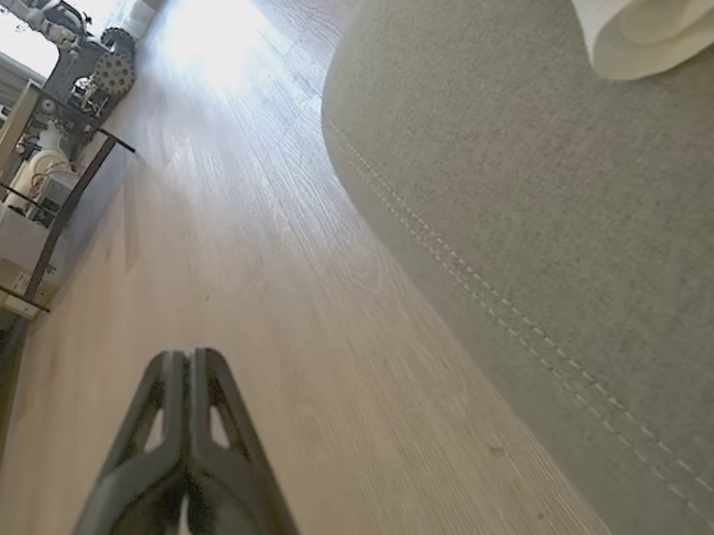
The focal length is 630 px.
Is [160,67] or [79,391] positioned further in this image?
[160,67]

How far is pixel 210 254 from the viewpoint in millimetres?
1309

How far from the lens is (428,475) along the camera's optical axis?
2.180 ft

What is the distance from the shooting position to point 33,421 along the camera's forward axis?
173.7cm

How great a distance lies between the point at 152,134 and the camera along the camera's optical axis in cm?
214.7

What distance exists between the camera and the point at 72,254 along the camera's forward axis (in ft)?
7.727

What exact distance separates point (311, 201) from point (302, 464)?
0.452 metres

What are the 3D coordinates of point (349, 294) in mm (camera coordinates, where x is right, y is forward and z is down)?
(-13, 889, 37)

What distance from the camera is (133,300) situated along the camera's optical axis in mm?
1544

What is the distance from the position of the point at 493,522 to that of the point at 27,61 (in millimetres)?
3521

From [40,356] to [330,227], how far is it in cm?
152.0

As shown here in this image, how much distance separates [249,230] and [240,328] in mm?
227

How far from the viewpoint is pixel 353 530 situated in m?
0.699

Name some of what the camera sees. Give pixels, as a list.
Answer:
- seat (708,230)

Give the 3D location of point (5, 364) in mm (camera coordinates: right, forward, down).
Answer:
(-1475, 2441, 423)

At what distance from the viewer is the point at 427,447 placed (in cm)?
68.0

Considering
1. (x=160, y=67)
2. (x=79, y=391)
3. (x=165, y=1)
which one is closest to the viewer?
(x=79, y=391)
